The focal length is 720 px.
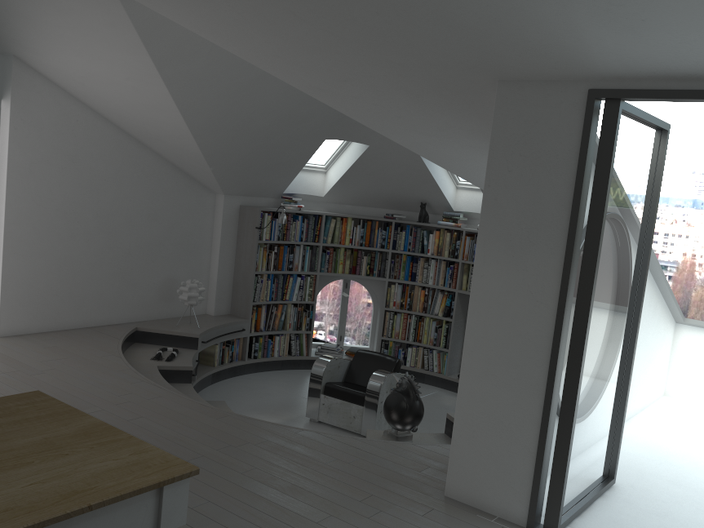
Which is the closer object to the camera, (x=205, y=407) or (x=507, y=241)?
(x=507, y=241)

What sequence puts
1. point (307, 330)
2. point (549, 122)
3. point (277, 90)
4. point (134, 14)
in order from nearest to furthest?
point (549, 122) < point (134, 14) < point (277, 90) < point (307, 330)

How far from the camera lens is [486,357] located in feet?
13.7

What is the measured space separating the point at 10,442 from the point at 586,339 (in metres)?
2.80

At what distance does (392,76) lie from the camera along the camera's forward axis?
445cm

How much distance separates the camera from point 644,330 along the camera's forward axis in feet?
20.7

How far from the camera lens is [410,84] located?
14.7 feet

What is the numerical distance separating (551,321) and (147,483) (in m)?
2.42

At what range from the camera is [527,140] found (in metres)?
3.98

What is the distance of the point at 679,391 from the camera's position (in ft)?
23.8

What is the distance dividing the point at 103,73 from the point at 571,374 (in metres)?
4.54

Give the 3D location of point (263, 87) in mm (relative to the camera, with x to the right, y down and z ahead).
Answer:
(-796, -1591, 6507)

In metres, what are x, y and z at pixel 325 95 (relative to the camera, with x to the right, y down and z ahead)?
(-0.18, -1.17, 5.04)

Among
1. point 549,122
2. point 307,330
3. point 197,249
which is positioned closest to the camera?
point 549,122

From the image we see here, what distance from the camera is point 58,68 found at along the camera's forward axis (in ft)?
20.9

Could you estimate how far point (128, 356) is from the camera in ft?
23.7

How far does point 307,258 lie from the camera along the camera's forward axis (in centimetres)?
925

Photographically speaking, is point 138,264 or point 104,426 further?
point 138,264

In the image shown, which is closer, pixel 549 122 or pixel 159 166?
pixel 549 122

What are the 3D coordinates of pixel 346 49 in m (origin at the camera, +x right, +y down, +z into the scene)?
(-0.03, -1.29, 4.33)

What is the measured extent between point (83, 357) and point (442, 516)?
375 centimetres

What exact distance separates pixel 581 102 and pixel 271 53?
79.5 inches

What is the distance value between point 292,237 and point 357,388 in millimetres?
2478
